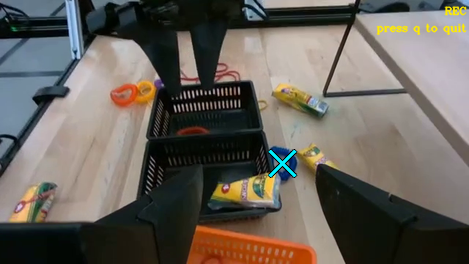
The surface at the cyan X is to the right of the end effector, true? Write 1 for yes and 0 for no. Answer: 1
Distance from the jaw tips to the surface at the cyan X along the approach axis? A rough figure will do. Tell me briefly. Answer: Approximately 213 mm.
